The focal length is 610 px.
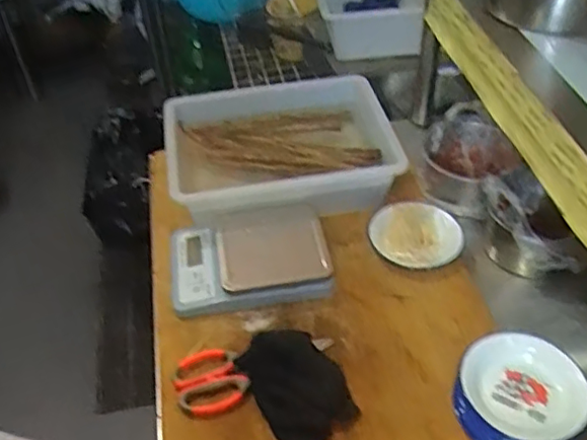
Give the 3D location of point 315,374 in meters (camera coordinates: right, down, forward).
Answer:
(0.026, 0.179, 0.704)

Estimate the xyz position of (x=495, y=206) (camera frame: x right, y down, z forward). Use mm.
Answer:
(285, -19, 868)

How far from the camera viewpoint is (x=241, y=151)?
39.90 inches

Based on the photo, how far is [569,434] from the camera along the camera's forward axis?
63.6cm

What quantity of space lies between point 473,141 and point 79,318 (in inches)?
50.69

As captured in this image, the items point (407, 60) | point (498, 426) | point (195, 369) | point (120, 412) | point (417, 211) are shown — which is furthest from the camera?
point (120, 412)

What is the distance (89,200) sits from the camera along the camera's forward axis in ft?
5.114

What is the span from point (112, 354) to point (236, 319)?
1047 mm

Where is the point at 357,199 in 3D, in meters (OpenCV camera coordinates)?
(0.100, -0.032, 0.954)

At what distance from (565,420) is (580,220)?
212 millimetres

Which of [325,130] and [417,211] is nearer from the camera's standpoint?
[417,211]

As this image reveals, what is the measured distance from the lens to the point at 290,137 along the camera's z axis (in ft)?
3.338

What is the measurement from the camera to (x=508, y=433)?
0.660m

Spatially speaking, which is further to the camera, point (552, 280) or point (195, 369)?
point (552, 280)

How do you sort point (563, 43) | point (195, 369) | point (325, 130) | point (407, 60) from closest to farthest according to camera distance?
point (195, 369) < point (563, 43) < point (325, 130) < point (407, 60)

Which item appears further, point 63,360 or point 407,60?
point 63,360

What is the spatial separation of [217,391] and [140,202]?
2.804ft

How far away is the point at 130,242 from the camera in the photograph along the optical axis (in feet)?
5.279

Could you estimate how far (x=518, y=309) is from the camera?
931 mm

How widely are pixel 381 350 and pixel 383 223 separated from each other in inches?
8.59

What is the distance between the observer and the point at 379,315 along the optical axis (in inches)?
32.40

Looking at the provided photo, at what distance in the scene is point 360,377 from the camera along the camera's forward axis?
77.0 centimetres

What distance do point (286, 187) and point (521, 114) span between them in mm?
338
